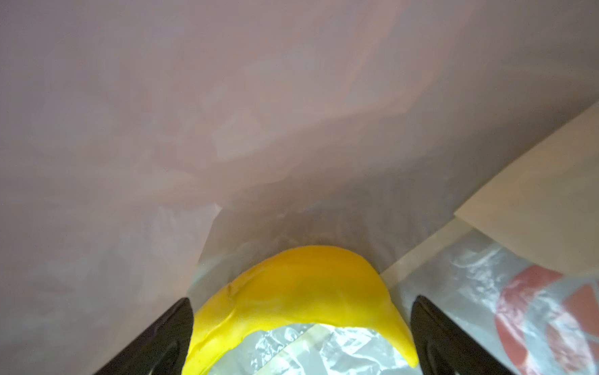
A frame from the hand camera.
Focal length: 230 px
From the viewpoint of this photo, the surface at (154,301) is 16.9 centimeters away.
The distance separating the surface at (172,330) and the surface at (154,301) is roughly 10.9 centimeters.
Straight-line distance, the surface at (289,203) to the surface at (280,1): 11.6 centimeters.
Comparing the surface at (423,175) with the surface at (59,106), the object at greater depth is the surface at (59,106).
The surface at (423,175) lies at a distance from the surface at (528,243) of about 5.4 centimeters.
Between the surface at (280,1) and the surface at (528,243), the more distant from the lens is the surface at (280,1).
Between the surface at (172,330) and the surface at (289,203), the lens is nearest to the surface at (172,330).
